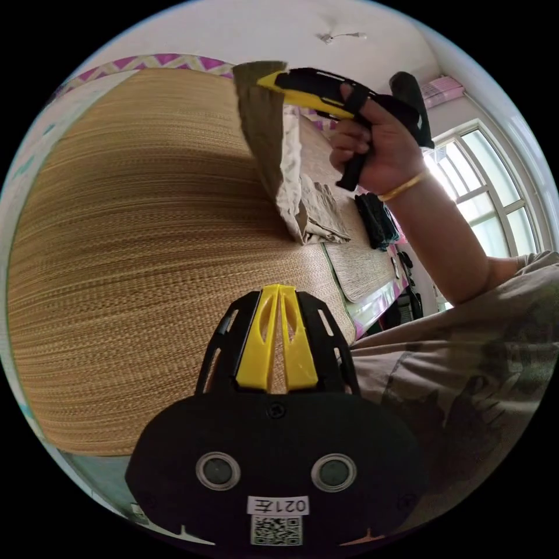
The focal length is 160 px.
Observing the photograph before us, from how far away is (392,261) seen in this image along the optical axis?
4.339 ft

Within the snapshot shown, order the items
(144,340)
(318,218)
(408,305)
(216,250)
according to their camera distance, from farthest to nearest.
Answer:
(408,305), (318,218), (216,250), (144,340)

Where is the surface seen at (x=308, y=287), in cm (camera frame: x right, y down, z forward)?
(8.1, 0.8, 49.0)

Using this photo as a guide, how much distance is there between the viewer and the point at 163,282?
0.267 metres

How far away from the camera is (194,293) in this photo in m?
0.299

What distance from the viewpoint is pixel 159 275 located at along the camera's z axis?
0.265m

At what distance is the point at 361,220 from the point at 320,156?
0.622 metres

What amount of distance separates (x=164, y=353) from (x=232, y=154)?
62.2cm

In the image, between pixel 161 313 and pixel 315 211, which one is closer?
pixel 161 313

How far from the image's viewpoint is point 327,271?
586mm

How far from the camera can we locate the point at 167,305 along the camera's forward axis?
26.3cm

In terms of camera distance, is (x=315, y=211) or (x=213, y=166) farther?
(x=315, y=211)

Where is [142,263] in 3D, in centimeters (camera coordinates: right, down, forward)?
(-26.8, -4.1, 24.8)

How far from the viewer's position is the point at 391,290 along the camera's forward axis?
42.08 inches

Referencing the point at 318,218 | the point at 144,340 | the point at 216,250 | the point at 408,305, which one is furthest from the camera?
the point at 408,305

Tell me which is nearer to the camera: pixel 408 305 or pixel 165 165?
pixel 165 165

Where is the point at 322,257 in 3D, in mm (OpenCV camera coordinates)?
(152, -102, 594)

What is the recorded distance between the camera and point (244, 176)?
0.456 meters

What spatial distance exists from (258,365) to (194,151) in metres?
0.590

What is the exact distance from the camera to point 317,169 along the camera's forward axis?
0.889m

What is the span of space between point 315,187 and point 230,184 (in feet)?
1.656

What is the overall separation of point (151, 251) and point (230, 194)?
264 millimetres

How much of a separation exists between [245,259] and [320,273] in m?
0.279
